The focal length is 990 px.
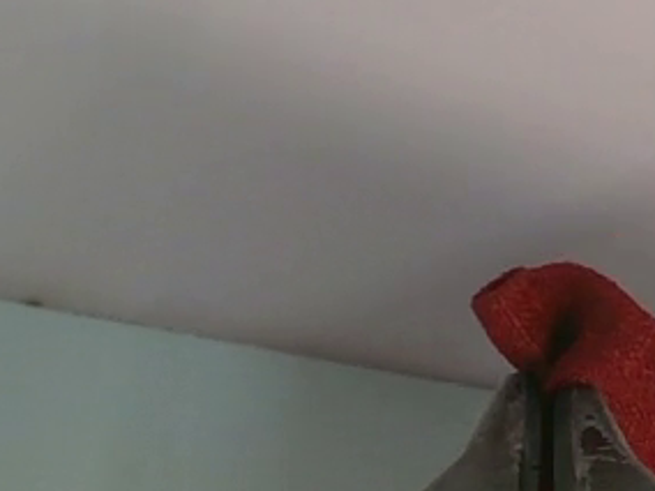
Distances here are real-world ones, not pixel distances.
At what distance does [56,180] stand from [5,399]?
0.502ft

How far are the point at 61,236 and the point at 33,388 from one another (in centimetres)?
10.6

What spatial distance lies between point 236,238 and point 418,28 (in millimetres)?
213

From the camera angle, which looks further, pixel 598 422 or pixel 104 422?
pixel 104 422

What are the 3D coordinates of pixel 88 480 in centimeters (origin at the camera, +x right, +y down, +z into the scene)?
(-15.1, 15.5, 69.9)

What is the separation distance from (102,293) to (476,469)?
695mm

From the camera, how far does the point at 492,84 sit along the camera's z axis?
622mm

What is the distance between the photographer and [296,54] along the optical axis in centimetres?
62.0

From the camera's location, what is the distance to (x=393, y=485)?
747mm

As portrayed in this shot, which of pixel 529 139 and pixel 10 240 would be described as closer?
pixel 529 139

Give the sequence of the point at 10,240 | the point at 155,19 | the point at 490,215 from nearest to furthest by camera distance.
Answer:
the point at 155,19 → the point at 490,215 → the point at 10,240

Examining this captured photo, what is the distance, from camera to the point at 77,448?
714mm

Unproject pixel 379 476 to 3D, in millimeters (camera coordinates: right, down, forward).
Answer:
(40, 173, 750)

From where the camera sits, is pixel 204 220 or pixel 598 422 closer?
pixel 598 422

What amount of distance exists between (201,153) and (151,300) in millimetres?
149

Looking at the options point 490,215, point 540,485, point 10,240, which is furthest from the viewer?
point 10,240

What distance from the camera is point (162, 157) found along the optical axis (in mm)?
683

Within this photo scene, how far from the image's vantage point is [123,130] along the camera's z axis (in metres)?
0.670

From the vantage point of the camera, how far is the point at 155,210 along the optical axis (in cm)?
71.5

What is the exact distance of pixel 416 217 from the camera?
0.702 meters

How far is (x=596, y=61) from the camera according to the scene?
23.68 inches

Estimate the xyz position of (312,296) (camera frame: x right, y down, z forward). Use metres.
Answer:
(-0.008, 0.038, 0.765)
